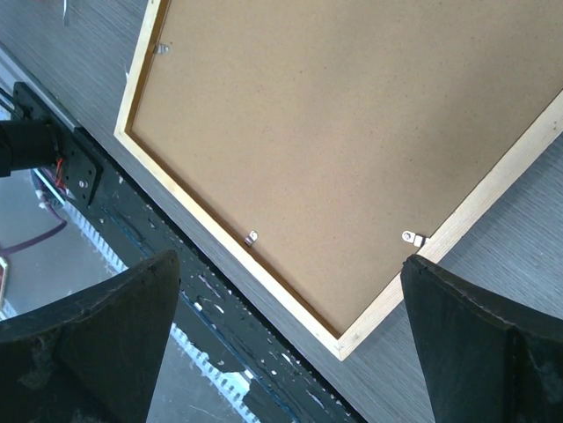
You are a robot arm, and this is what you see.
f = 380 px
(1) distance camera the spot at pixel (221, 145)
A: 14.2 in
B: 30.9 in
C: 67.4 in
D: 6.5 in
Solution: A
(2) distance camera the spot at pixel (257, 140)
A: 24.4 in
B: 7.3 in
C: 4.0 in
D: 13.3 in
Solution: D
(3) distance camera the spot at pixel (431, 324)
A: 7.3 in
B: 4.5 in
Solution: B
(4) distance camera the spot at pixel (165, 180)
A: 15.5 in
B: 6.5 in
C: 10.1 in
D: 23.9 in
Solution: A
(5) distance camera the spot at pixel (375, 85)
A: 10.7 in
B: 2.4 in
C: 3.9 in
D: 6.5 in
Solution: A
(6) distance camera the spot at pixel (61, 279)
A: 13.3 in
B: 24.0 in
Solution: B
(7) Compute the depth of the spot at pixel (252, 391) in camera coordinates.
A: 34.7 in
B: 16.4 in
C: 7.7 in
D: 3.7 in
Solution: B
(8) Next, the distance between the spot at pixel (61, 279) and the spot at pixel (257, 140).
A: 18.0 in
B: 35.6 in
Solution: A
